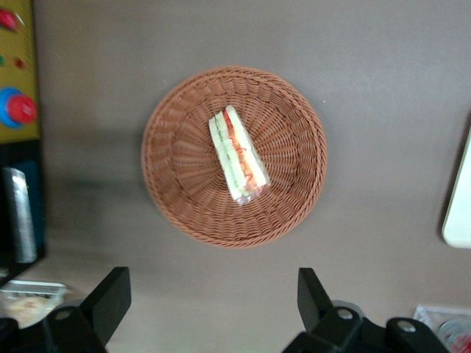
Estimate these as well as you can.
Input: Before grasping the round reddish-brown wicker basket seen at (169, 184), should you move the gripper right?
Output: No.
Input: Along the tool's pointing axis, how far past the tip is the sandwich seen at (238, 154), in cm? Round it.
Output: Roughly 25 centimeters.
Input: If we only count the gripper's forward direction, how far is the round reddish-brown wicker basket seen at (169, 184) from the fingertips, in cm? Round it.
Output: Roughly 34 centimeters.
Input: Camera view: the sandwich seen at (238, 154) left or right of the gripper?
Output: Right.
